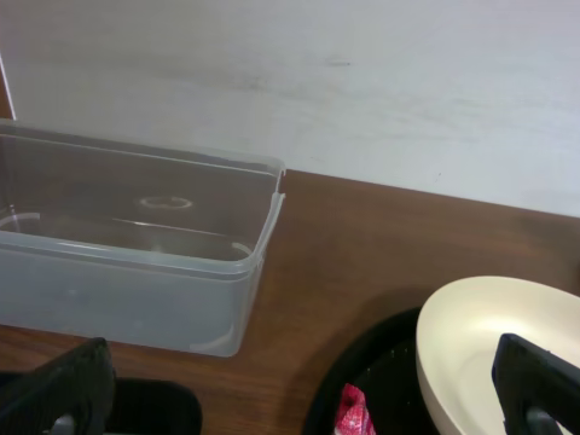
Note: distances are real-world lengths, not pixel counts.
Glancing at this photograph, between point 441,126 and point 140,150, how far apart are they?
40.7cm

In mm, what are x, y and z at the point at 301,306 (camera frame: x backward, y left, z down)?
(-362, -11, 82)

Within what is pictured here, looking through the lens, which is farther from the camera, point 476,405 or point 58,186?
point 58,186

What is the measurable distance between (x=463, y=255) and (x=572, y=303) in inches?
6.15

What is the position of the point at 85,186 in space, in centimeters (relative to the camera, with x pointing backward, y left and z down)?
(-42.5, 21.7, -3.3)

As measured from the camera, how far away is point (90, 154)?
409 mm

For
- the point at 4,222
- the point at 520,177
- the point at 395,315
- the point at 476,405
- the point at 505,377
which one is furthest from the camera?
the point at 520,177

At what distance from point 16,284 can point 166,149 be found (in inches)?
7.24

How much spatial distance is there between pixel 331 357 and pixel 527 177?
0.45 meters

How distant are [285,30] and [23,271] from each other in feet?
1.42

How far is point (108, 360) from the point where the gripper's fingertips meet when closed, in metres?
0.05

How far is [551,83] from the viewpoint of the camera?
0.51 m

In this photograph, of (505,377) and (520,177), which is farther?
(520,177)

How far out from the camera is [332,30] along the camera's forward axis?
1.720ft

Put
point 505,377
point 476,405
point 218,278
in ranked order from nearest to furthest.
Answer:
point 505,377
point 218,278
point 476,405

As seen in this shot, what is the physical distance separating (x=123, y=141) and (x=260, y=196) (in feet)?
0.49

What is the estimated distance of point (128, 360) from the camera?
0.29m

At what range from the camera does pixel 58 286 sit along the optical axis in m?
0.27

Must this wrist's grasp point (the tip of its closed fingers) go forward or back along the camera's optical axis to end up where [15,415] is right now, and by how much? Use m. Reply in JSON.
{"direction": "back", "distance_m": 0.029}

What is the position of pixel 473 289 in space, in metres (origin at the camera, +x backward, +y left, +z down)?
(-0.319, -0.153, 0.060)

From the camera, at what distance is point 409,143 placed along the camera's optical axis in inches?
22.79

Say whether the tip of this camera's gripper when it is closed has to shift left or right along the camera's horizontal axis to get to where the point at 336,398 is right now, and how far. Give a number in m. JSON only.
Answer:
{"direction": "right", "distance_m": 0.028}

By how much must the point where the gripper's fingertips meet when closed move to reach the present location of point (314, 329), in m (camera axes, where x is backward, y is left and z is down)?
(-0.243, -0.018, 0.063)

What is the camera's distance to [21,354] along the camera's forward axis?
0.29 m

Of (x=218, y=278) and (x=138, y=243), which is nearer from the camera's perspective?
(x=218, y=278)

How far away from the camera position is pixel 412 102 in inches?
21.64

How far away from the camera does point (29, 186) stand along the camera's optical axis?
0.43m
